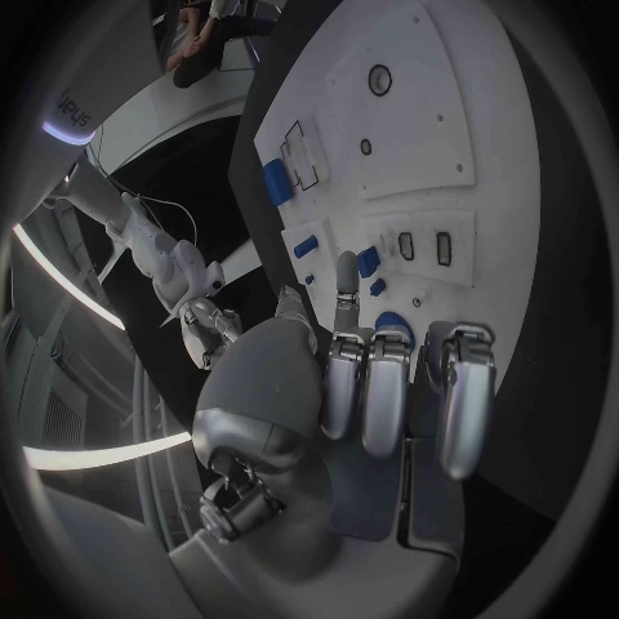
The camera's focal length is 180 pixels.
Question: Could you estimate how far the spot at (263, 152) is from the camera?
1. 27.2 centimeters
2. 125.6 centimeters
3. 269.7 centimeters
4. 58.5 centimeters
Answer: 1

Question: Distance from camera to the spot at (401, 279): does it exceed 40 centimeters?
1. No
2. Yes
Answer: 1

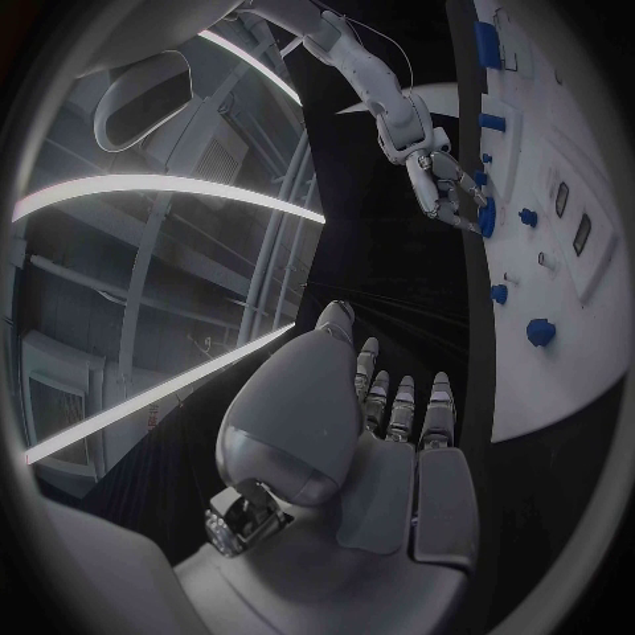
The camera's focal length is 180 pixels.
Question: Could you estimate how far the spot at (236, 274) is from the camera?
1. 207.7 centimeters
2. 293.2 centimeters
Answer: 1

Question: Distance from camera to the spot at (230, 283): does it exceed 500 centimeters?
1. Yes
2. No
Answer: 2

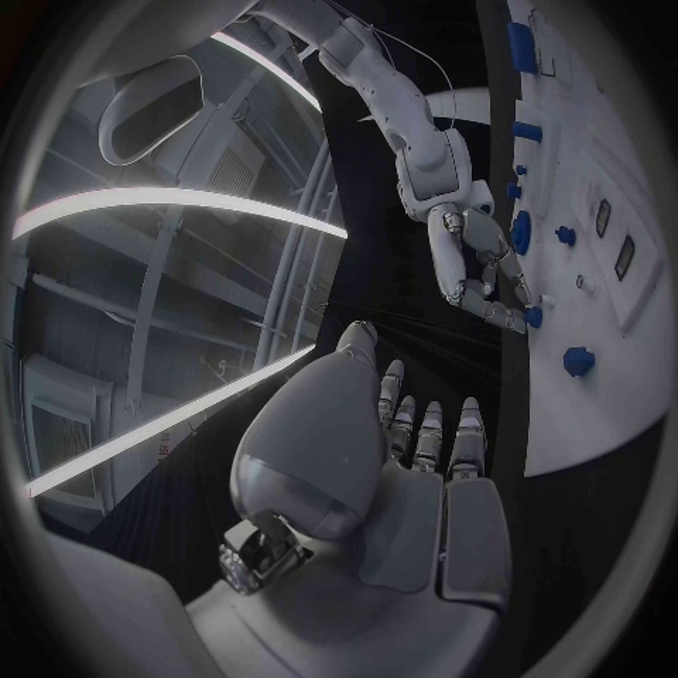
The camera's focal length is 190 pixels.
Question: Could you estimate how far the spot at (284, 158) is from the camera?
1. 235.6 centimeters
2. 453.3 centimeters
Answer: 1

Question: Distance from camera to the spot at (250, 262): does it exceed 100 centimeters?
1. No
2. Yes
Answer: 2

